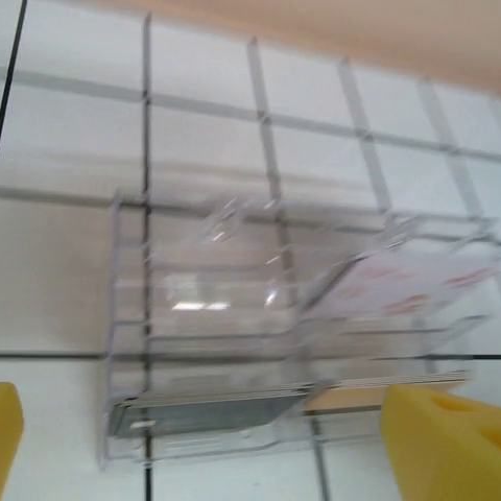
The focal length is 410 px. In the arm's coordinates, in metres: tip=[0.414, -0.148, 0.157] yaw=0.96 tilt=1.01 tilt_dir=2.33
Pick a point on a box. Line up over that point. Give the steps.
Box: at (281, 303)
Going straight down, the gripper lands at: (116, 448)
Error right in the image ≈ 0.099 m
Error up in the image ≈ 0.090 m
Image right, in the arm's axes = (cos(yaw), sin(yaw)) = (cos(0.96), sin(0.96)) = (0.574, 0.819)
Image up, in the arm's axes = (-sin(yaw), cos(yaw)) = (-0.819, 0.574)
Move = error right × image right + error up × image up = 0.099 × (0.574, 0.819) + 0.090 × (-0.819, 0.574) = (-0.017, 0.133) m
New position = tip + move = (0.414, -0.148) + (-0.017, 0.133) = (0.397, -0.015) m
Length of the move = √((-0.017)² + 0.133²) = 0.134 m
Already lined up (within 0.02 m)? 0.134 ≥ 0.02, so no
